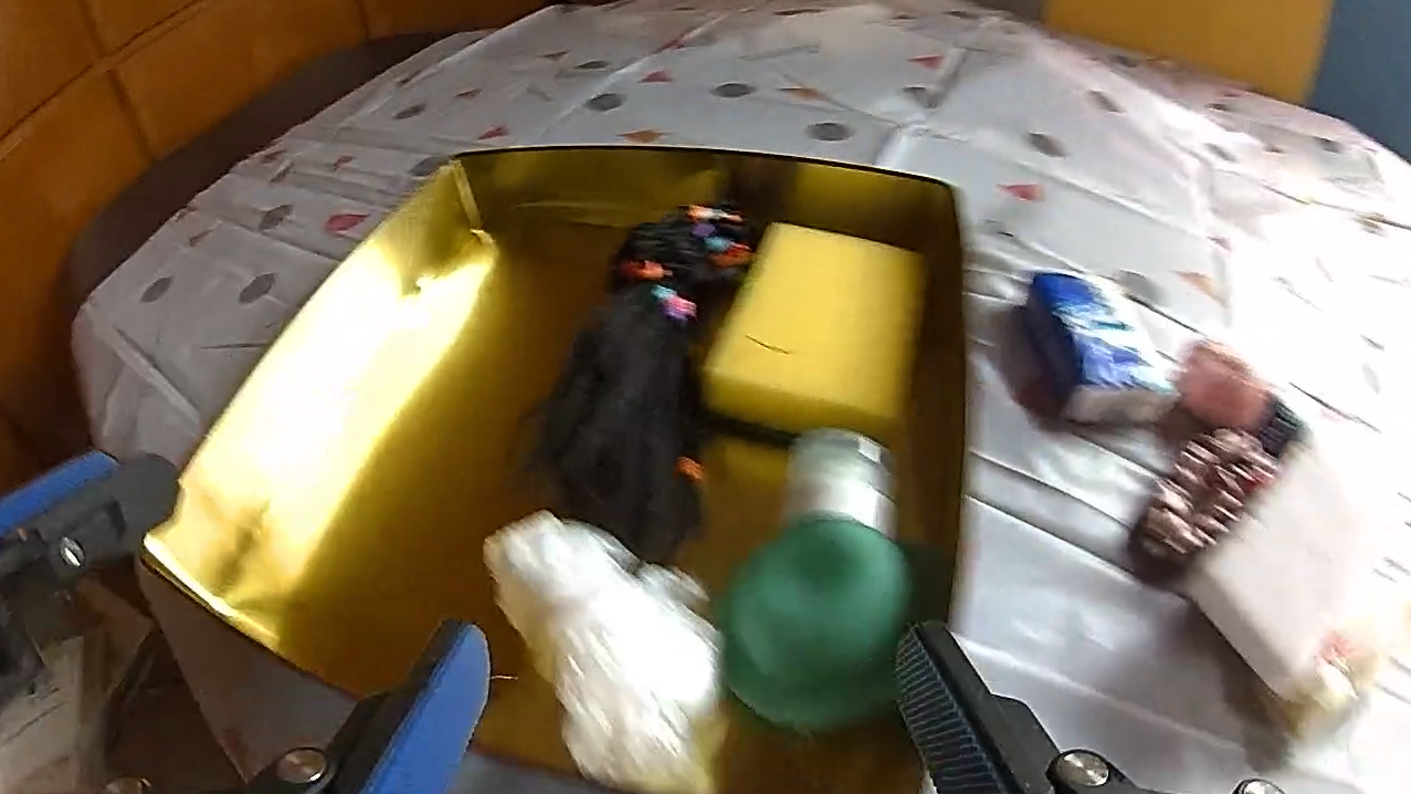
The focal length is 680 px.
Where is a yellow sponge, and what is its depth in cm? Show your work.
Pixel: (817, 326)
Edge pixels: (728, 315), (915, 350)
Size in pixels = √((915 − 728)² + (350 − 315)²) = 190 px
Real size ≈ 7.3 cm
Depth = focal length × real size ÷ size in pixels = 680 × 7.3 ÷ 190 = 26.1 cm
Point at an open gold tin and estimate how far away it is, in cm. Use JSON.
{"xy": [341, 382], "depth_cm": 30.3}
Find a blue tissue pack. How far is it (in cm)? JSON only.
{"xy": [1093, 337], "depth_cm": 25.6}
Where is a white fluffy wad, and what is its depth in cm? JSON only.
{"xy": [618, 658], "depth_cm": 16.4}
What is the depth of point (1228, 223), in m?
0.383
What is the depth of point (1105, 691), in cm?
19.5
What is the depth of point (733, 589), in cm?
20.8
